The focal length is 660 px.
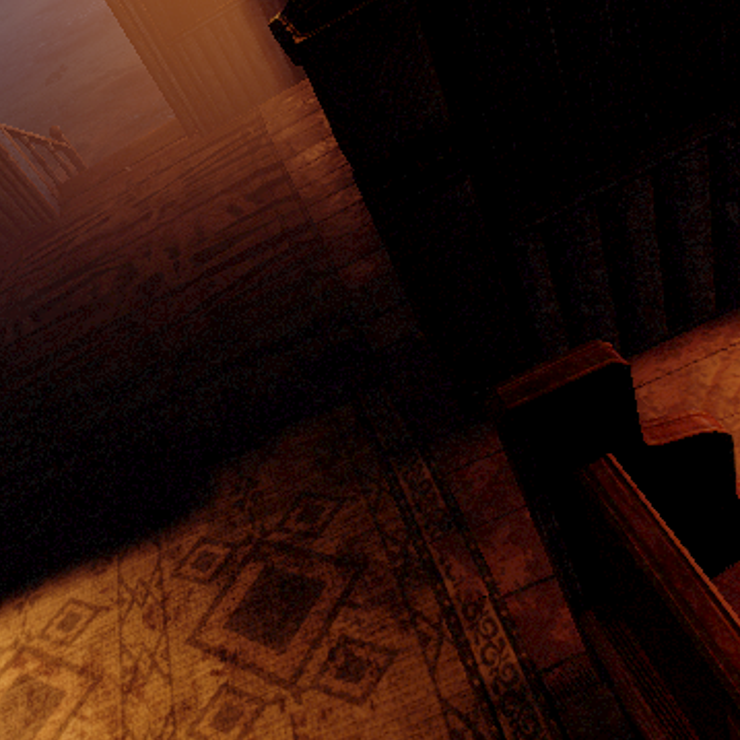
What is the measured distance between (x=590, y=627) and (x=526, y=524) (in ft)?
2.48

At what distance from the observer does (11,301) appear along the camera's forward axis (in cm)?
483

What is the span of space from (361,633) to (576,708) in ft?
2.18

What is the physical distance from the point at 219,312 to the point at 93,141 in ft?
23.5

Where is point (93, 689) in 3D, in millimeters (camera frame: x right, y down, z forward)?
(-1076, 1225, 2532)

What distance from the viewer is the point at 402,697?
86.6 inches

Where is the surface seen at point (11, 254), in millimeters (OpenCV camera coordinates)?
(-3229, -1033, 5429)

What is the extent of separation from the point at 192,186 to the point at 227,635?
3562mm

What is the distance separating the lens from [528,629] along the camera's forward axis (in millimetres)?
2249

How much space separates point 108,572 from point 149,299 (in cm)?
186

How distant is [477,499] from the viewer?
2.57 metres

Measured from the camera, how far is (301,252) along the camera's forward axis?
3871mm

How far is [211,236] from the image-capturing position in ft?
14.2

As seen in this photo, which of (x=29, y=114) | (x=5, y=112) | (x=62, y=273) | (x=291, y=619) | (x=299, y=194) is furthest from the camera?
(x=5, y=112)

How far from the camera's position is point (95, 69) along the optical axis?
11858 mm

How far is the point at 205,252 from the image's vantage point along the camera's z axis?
424 centimetres

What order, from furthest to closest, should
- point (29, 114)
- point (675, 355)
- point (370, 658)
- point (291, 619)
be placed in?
point (29, 114) > point (675, 355) > point (291, 619) > point (370, 658)

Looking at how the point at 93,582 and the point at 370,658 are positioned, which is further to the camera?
the point at 93,582

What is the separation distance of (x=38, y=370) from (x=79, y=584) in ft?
5.74

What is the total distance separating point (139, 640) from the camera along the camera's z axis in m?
2.60

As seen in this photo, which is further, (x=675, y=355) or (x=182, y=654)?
(x=675, y=355)

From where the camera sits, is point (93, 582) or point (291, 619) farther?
point (93, 582)

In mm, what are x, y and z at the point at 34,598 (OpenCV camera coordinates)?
(-1529, 1034, 2893)
